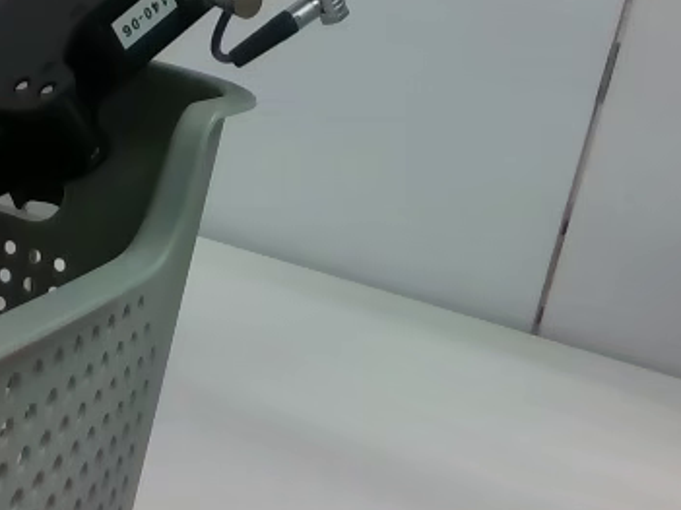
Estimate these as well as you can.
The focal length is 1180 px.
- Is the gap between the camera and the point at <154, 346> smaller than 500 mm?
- Yes.
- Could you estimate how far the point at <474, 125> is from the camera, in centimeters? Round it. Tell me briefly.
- From the viewpoint of this photo, the point at <474, 125> is 86 cm away.
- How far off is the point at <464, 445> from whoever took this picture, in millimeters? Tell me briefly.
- The depth of the point at <464, 445> is 631 mm.
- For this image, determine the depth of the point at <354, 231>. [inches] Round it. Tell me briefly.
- The camera is separated from the point at <354, 231> by 35 in.
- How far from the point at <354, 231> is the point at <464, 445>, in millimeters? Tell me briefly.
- The estimated distance from the point at <354, 231> to the point at <464, 445> is 294 mm.
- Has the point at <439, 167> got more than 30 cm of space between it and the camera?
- Yes.
